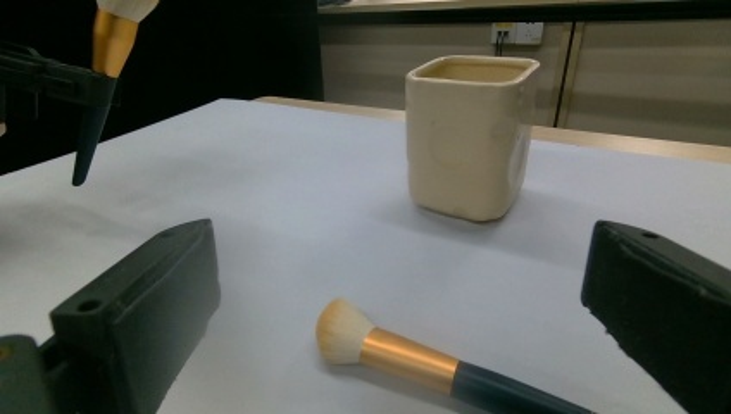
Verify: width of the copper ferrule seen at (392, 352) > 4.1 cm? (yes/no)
No

